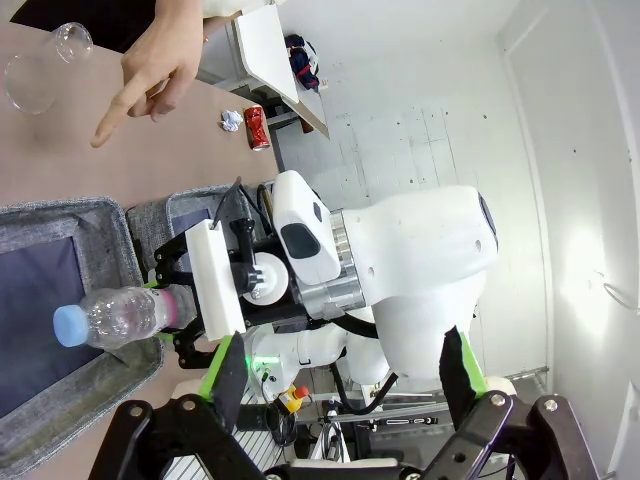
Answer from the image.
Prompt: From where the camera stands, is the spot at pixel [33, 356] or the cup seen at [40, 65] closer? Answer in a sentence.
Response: Between the spot at pixel [33, 356] and the cup seen at [40, 65], the lens is nearest to the spot at pixel [33, 356].

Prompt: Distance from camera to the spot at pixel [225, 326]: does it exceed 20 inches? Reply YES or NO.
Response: NO

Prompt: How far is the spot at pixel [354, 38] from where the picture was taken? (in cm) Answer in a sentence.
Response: The estimated depth of the spot at pixel [354, 38] from the camera is 285.0 centimeters.

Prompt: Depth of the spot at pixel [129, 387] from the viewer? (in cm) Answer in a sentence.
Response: The spot at pixel [129, 387] has a depth from the camera of 35.3 centimeters.

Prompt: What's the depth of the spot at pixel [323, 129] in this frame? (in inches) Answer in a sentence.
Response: The spot at pixel [323, 129] lies at roughly 109.1 inches from the camera.

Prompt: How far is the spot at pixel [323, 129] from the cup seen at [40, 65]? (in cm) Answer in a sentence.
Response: Measured in 3D, the distance from the spot at pixel [323, 129] to the cup seen at [40, 65] is 255.8 centimeters.

